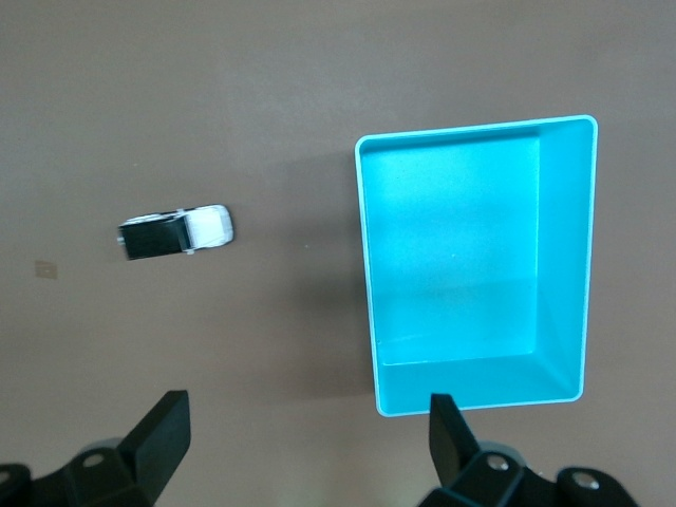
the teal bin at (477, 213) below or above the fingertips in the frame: above
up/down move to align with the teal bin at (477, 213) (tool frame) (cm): 7.0 up
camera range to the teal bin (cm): 52.1
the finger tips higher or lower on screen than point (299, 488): higher
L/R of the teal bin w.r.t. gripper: right
